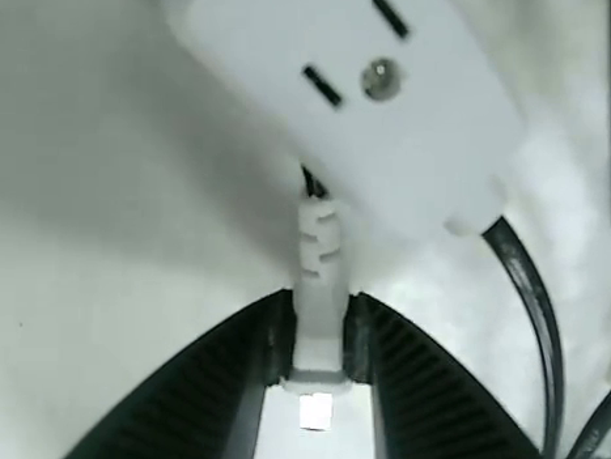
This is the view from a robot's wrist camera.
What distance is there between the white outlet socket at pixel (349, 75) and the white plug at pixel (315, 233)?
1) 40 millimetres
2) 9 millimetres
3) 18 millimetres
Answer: 1
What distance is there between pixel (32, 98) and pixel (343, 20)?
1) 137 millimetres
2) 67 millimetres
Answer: 2
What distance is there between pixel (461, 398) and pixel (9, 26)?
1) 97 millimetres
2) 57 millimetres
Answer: 1
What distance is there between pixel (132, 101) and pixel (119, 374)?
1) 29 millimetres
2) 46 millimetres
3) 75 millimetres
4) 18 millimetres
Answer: 3
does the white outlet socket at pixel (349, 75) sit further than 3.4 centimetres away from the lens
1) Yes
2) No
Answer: 1
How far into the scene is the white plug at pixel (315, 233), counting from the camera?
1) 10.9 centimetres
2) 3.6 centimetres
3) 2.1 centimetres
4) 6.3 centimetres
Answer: 1
